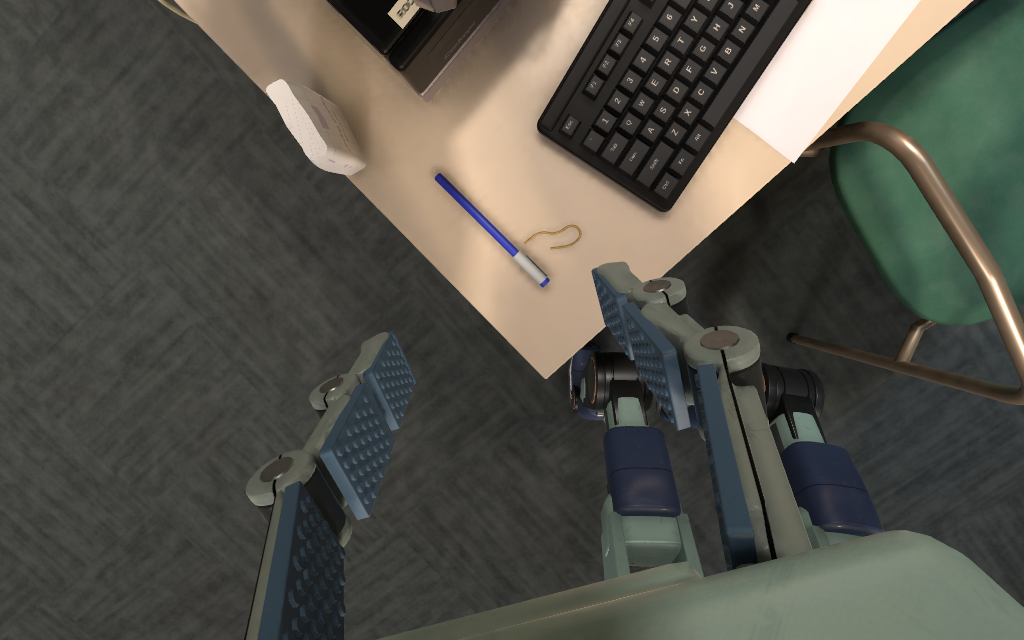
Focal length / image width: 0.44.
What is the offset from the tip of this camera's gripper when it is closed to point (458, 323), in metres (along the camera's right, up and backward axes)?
(-0.137, 0.001, -1.061)

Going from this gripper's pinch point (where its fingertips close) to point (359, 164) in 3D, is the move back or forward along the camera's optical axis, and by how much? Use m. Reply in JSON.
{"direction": "forward", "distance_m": 0.257}

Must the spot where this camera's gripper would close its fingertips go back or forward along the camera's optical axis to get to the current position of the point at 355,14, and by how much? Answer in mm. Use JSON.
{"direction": "forward", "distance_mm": 157}

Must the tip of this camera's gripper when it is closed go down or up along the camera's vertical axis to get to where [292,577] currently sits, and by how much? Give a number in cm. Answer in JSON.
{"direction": "down", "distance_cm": 3.7}

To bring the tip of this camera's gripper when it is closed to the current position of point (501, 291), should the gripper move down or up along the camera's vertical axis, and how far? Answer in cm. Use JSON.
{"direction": "up", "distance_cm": 3.8}

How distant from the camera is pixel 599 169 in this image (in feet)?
1.397

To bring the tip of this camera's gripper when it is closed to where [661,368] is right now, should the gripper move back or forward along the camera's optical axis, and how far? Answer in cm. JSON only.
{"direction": "back", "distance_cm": 5.4}

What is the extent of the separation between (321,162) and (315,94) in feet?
0.203

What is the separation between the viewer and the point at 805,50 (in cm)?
41.2

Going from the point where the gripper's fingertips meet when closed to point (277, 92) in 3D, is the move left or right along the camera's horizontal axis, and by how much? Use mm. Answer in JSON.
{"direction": "left", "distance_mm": 171}

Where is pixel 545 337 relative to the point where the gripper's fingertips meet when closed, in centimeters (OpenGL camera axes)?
(3.8, -0.8, -30.2)

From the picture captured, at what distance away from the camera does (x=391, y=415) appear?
16.1 centimetres

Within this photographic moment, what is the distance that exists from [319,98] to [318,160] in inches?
2.47

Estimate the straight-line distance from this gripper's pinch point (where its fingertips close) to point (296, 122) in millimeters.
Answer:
295

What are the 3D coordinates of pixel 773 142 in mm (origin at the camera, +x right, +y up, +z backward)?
(239, 162, -428)

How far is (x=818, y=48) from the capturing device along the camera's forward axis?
41.1 cm

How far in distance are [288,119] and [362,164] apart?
83 mm

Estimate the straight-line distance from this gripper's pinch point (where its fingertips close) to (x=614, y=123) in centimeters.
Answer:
31.5

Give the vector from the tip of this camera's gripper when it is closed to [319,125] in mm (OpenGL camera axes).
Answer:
(-146, 161, -196)

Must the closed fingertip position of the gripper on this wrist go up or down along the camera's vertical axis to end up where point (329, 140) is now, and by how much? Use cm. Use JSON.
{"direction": "up", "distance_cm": 15.2}
